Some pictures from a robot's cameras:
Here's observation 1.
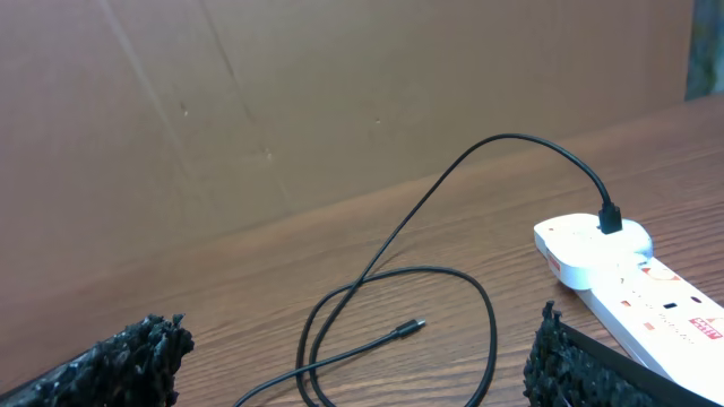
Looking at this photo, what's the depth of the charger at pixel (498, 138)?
0.577 m
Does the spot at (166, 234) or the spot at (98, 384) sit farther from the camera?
the spot at (166, 234)
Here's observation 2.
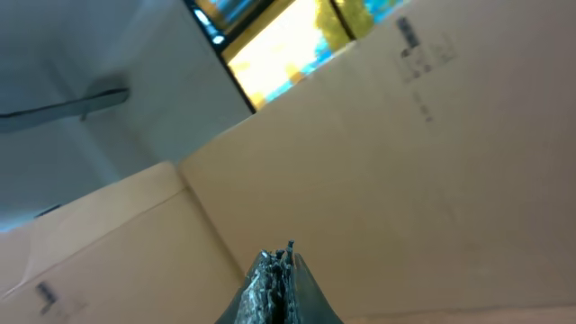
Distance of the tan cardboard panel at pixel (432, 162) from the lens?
0.680 m
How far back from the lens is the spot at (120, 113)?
3.772 m
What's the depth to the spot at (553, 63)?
0.510 m
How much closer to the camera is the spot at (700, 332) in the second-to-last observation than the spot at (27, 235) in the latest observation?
0.578 m
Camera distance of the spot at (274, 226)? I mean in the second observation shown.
1.016 m
